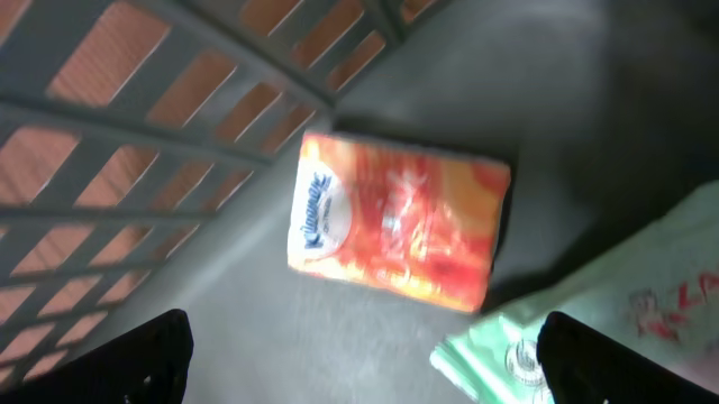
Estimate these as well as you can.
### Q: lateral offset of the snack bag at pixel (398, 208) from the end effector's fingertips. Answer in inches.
right by 0.5

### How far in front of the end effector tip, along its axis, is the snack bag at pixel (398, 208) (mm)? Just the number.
40

